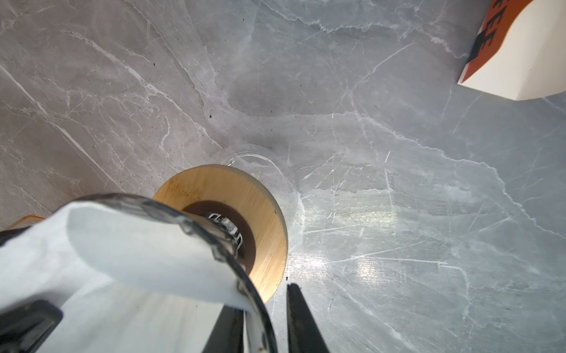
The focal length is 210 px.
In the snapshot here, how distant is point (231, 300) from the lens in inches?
2.89

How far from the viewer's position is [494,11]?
0.624 ft

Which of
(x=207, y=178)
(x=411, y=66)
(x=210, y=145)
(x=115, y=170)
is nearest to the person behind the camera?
(x=207, y=178)

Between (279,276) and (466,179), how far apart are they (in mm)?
218

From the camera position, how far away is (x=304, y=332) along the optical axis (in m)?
0.068

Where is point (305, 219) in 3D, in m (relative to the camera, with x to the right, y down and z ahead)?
(0.026, 0.048, 0.258)

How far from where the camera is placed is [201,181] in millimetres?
133

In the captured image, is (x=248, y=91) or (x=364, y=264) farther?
(x=364, y=264)

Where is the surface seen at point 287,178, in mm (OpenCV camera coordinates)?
(4, 2, 252)

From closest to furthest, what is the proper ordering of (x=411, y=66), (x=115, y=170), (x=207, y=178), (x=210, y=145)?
1. (x=207, y=178)
2. (x=411, y=66)
3. (x=210, y=145)
4. (x=115, y=170)

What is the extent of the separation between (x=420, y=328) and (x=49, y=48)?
1.849 ft

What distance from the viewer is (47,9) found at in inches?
9.68

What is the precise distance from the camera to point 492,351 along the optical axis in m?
0.262

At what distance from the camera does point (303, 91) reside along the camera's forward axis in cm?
23.3

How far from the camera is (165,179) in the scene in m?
0.269

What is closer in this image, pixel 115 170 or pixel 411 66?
pixel 411 66

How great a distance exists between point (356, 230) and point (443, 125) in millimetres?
133

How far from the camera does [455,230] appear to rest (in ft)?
0.794

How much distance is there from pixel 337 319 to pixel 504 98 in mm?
282

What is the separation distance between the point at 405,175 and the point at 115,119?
35.2 centimetres

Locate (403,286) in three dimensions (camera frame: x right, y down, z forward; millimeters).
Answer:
(138, 119, 260)

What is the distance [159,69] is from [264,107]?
13.4 cm
